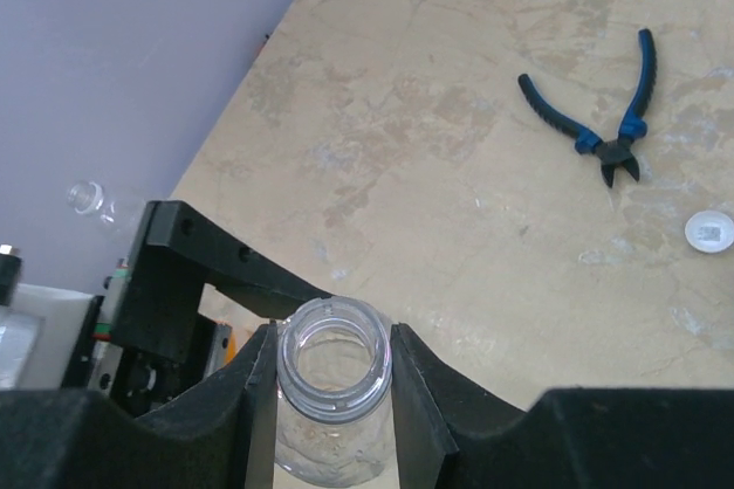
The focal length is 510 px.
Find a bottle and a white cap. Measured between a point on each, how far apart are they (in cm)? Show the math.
Bottle: at (110, 205), depth ≈ 48.3 cm
White cap: at (710, 231), depth ≈ 38.1 cm
Gap in the image plane ≈ 50.1 cm
Depth gap = 48.3 - 38.1 = 10.2 cm
Distance = √(gap in the image plane² + depth gap²) = √(50.1² + 10.2²) = 51.1 cm
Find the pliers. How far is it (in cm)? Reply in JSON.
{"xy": [614, 152], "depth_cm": 42.3}
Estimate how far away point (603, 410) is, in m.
0.037
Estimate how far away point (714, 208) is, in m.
0.386
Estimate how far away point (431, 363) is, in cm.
10.6
